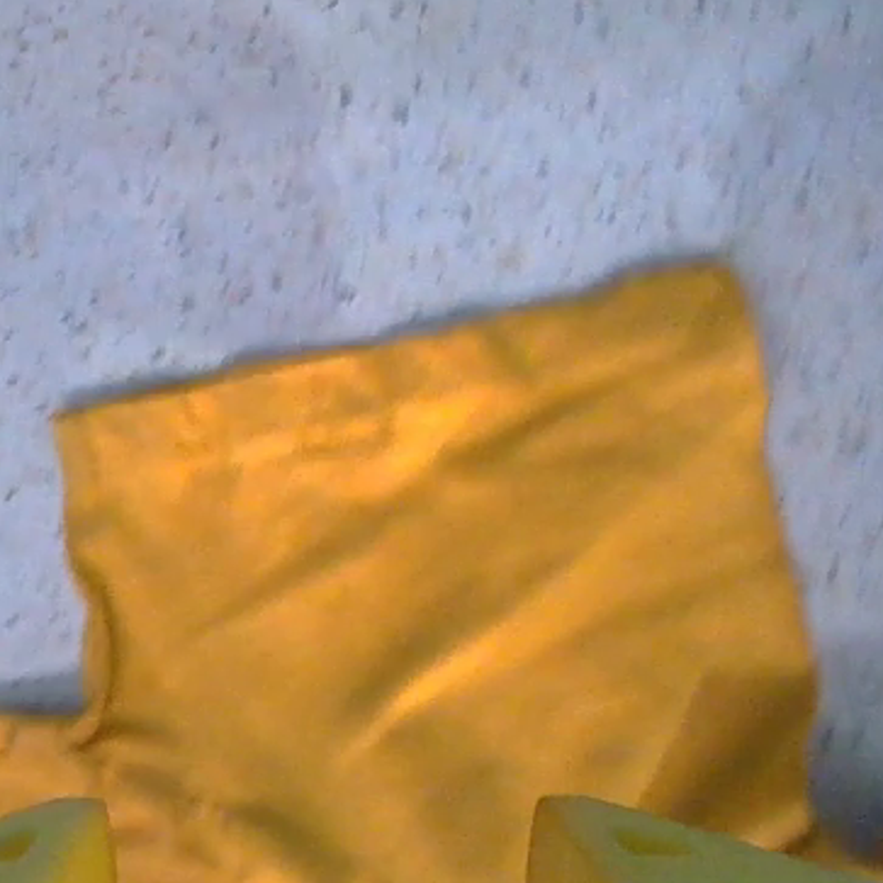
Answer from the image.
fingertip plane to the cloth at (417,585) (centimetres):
13.0
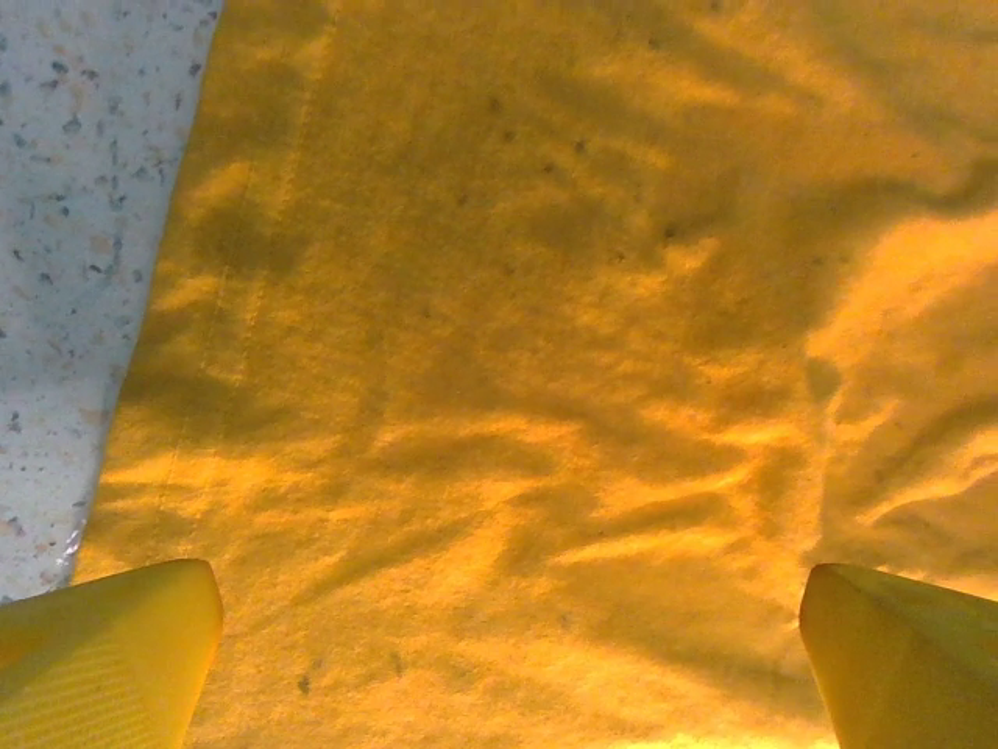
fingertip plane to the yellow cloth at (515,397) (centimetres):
5.8
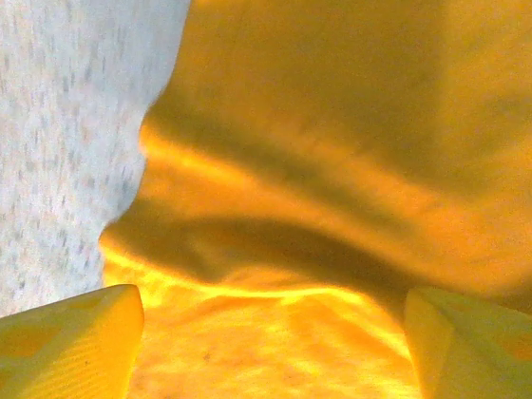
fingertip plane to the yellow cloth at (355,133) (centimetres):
5.3
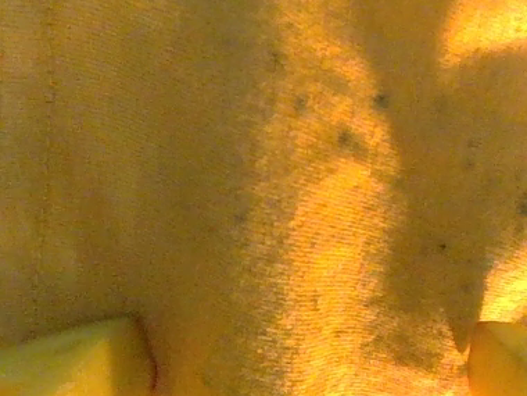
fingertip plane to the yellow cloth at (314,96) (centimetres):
1.0
